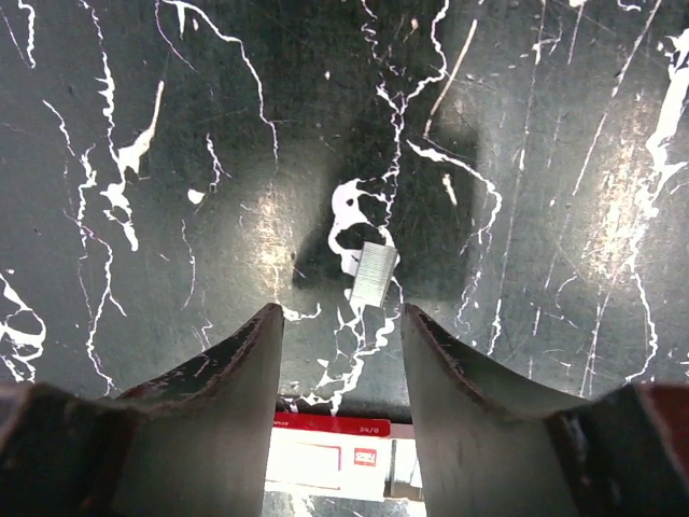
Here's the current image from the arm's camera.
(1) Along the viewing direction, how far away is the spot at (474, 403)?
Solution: about 6.7 cm
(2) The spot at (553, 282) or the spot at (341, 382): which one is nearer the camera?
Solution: the spot at (553, 282)
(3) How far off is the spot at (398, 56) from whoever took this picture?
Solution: about 13.0 cm
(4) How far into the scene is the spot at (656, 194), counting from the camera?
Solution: about 13.8 cm
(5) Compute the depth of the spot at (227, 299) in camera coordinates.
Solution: about 17.0 cm
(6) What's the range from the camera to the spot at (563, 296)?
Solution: about 15.5 cm
